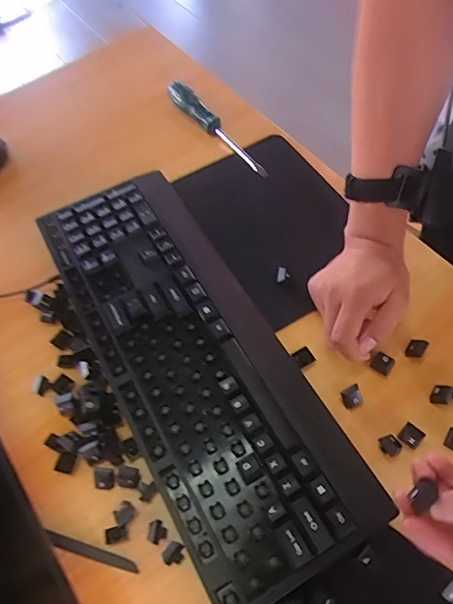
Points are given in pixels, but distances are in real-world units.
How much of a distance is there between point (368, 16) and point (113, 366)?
353 mm

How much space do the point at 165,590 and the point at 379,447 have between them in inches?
7.94

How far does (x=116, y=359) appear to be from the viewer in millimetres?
456

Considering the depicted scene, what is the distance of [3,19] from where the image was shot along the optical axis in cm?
191.4

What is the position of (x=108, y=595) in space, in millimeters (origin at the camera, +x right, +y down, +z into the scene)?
(-89, 222, 368)

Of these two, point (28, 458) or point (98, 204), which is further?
point (98, 204)

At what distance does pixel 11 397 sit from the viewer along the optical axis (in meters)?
0.46

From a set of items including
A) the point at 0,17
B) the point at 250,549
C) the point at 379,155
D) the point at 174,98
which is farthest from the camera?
the point at 0,17

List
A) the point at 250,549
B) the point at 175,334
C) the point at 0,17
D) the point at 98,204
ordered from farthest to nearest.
the point at 0,17 > the point at 98,204 > the point at 175,334 > the point at 250,549

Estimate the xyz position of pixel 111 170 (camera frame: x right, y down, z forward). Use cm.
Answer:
(-15.4, -17.6, 65.6)

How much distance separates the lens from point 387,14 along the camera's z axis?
0.35 metres

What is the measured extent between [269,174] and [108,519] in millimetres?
400

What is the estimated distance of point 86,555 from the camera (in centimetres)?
38.0

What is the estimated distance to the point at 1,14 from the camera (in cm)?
192.5

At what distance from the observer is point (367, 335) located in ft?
1.36

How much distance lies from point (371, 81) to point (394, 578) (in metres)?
0.37

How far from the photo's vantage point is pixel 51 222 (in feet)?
1.78

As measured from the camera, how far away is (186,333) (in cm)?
46.1

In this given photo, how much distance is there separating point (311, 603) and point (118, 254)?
359mm

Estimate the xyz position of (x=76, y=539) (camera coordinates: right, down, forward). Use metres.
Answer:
(-0.120, 0.191, 0.394)

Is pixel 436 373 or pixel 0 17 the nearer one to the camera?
pixel 436 373

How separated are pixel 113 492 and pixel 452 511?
0.26 m

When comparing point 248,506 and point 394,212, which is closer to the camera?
point 248,506
